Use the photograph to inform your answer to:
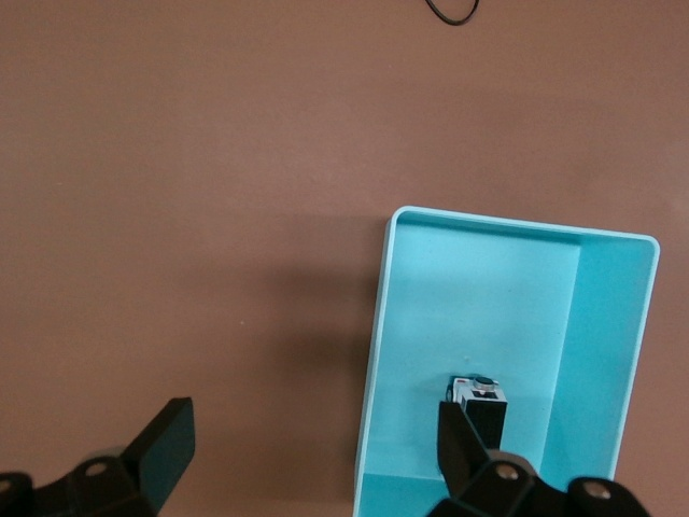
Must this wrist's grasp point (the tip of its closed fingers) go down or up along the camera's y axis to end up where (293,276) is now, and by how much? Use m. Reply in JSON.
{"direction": "up", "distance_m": 0.042}

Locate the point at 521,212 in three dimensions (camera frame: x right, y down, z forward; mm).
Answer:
(194, -53, 462)

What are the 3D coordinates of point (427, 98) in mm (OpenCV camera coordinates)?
(86, -173, 445)

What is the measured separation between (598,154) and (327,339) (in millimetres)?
365

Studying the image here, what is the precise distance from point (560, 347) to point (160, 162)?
1.610ft

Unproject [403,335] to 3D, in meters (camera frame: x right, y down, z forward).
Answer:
(0.063, 0.085, 0.470)

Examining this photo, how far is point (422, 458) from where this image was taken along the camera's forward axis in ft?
1.593

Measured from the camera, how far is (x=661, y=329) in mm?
483

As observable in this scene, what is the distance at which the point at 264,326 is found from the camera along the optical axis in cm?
46.3

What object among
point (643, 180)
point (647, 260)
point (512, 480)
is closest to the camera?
point (512, 480)

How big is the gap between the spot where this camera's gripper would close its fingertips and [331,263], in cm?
30.0

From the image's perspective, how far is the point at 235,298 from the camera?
45.8cm

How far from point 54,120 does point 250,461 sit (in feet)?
1.405

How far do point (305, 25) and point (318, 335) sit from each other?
1.086 feet

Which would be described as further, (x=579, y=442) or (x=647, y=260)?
(x=579, y=442)

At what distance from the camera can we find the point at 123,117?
433mm

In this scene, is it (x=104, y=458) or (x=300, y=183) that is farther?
(x=300, y=183)

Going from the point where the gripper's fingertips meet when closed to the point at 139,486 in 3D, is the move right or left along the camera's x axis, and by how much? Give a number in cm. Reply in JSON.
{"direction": "left", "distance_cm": 4.6}

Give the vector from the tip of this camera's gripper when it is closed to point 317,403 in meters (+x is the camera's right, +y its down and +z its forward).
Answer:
(-0.024, 0.104, 0.311)

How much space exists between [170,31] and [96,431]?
17.46 inches

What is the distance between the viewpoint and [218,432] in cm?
47.4

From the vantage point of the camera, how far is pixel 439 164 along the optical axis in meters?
0.453

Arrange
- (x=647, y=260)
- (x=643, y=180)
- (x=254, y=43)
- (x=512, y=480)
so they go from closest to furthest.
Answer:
(x=512, y=480), (x=647, y=260), (x=254, y=43), (x=643, y=180)

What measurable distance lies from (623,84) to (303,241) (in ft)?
1.285

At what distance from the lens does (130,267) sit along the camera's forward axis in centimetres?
44.9

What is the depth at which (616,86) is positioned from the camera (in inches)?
17.80

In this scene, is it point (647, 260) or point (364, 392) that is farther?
point (364, 392)
